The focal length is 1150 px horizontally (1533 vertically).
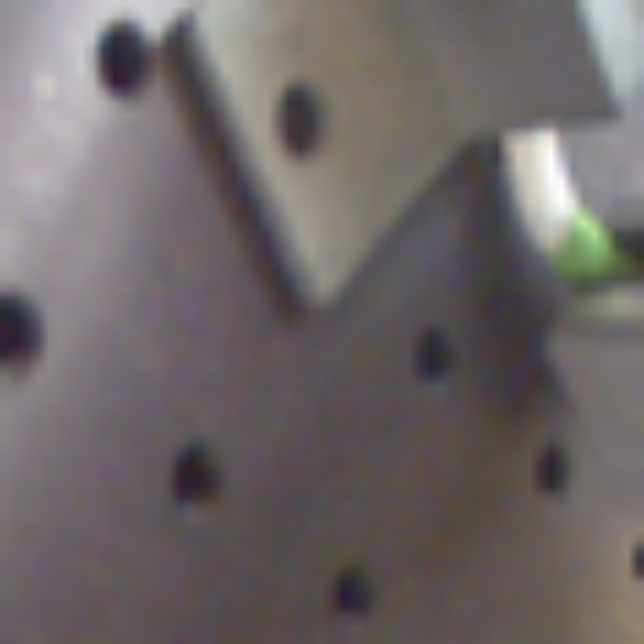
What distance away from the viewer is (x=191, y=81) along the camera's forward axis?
124mm

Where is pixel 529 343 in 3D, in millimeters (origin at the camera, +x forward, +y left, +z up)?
(155, -28, -2)

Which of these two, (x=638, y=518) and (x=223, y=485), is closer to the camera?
(x=223, y=485)

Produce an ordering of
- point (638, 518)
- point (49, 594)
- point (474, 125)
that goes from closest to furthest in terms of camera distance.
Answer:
point (49, 594) → point (474, 125) → point (638, 518)

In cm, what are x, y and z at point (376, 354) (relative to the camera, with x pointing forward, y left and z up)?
(14.0, -0.7, -0.3)

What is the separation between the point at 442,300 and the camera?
0.477 ft

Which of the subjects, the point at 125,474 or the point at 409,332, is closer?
the point at 125,474

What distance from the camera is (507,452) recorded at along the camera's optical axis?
0.153 m

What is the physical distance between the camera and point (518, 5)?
0.406 feet

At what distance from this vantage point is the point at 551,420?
15.7 centimetres

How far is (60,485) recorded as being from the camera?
0.117 meters

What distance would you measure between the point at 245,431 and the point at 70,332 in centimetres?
2.3

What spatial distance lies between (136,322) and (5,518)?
0.069 ft

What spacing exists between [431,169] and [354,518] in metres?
0.033

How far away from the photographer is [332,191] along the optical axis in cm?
13.1

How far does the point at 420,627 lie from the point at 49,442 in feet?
0.177

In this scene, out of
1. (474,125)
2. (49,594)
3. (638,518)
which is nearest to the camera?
(49,594)

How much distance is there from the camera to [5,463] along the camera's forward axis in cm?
11.4

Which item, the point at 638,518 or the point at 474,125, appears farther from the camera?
the point at 638,518

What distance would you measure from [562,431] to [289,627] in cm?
4.8

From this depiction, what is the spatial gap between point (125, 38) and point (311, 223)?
0.087 ft

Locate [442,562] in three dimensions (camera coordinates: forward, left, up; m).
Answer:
(0.147, -0.015, -0.023)

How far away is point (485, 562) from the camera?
0.497 ft
